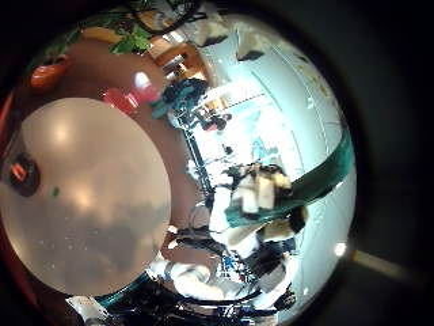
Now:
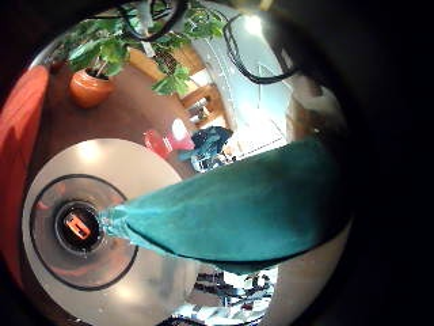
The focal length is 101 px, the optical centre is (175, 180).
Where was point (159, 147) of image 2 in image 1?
[122, 104]
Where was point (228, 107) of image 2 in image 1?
[208, 63]
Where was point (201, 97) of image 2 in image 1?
[176, 54]
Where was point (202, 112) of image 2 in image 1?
[179, 68]
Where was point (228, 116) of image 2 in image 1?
[209, 71]
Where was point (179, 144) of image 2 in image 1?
[144, 97]
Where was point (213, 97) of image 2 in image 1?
[190, 53]
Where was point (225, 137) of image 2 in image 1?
[201, 88]
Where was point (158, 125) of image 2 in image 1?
[125, 86]
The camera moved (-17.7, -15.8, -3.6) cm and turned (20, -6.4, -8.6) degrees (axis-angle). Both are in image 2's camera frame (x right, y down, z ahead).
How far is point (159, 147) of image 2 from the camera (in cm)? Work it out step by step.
Same point in image 1: (122, 104)
Lens distortion: too large to triangulate
Estimated depth: about 127.9 cm
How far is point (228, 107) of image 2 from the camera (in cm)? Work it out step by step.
Same point in image 1: (208, 63)
Lens distortion: too large to triangulate
Estimated depth: about 445.6 cm
